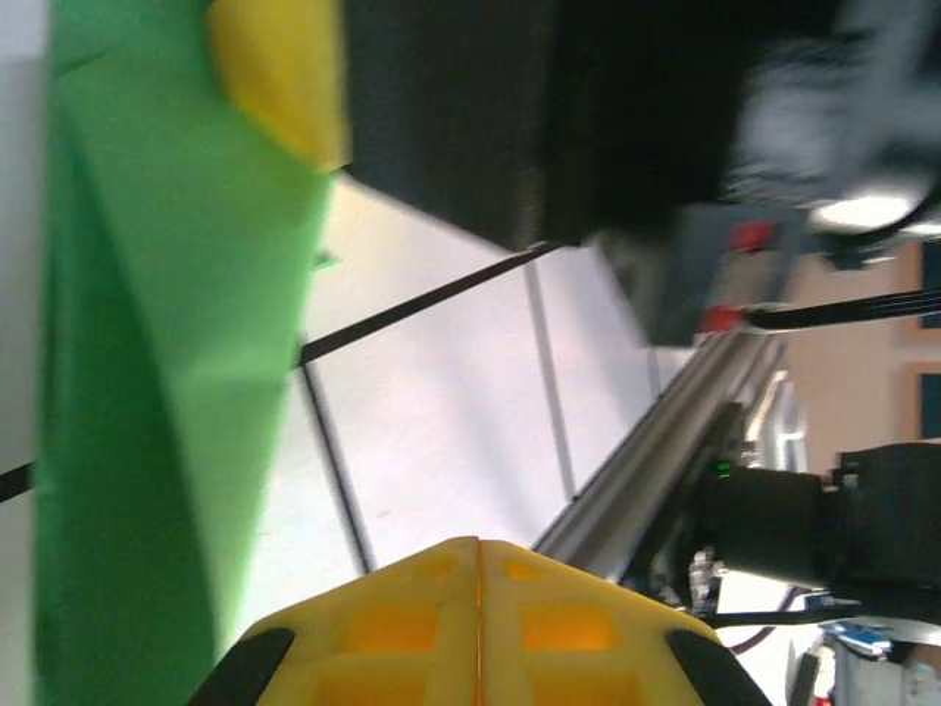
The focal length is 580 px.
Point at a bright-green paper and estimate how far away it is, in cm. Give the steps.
Pixel: (184, 228)
Edges: (44, 350), (294, 359)
Size in pixels = √((294 - 44)² + (359 - 350)²) = 250 px
Real size ≈ 4.6 cm
Depth = focal length · real size / size in pixels = 580 · 4.6 / 250 = 10.7 cm
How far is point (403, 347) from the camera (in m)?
0.156
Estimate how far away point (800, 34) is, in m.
0.066
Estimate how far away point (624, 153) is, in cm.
9.9
